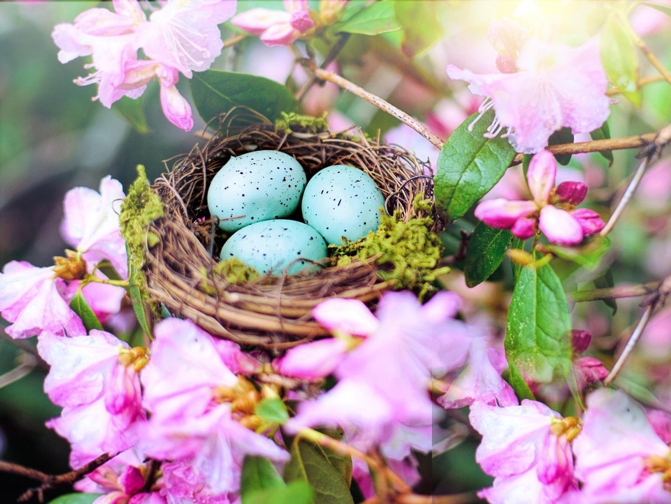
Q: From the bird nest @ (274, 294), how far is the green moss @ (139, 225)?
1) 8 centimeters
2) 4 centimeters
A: 2
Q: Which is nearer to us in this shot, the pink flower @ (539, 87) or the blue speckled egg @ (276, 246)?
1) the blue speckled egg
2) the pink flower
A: 2
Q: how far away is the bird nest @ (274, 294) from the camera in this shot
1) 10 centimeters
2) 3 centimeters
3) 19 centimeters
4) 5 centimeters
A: 3
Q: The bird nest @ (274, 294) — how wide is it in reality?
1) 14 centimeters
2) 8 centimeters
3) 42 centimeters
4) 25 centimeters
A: 2
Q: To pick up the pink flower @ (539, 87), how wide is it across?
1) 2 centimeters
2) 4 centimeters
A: 2
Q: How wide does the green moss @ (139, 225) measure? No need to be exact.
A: 1 centimeter
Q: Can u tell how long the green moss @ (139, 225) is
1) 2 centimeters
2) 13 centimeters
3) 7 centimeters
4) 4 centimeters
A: 4
